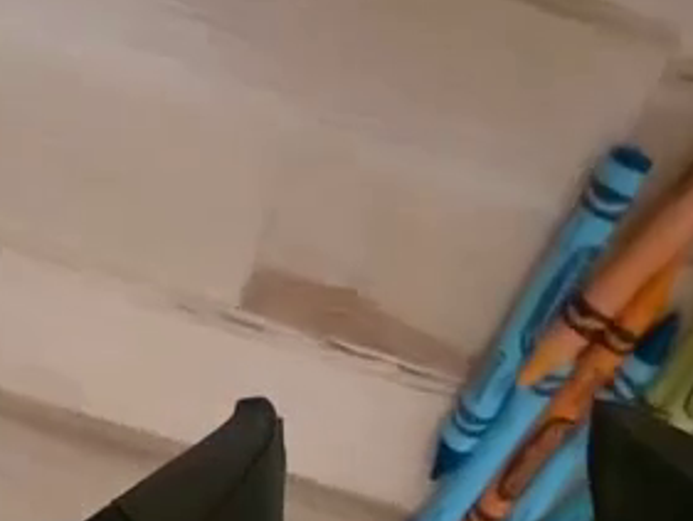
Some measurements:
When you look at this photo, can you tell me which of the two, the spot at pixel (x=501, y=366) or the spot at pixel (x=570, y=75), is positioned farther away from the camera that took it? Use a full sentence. Between the spot at pixel (x=501, y=366) and the spot at pixel (x=570, y=75), the more distant from the lens is the spot at pixel (x=501, y=366).
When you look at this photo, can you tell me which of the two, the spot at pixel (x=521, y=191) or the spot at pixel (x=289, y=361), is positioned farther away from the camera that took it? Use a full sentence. Between the spot at pixel (x=521, y=191) and the spot at pixel (x=289, y=361), the more distant from the lens is the spot at pixel (x=289, y=361).
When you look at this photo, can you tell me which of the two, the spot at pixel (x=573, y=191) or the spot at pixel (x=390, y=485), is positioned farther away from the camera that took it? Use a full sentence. Between the spot at pixel (x=573, y=191) and the spot at pixel (x=390, y=485), the more distant from the lens is the spot at pixel (x=390, y=485).
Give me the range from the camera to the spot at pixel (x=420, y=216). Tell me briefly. The depth of the spot at pixel (x=420, y=216) is 0.171 metres.
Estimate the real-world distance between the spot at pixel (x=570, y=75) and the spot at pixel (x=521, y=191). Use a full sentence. As the crow flies, the spot at pixel (x=570, y=75) to the spot at pixel (x=521, y=191) is 0.025 metres.
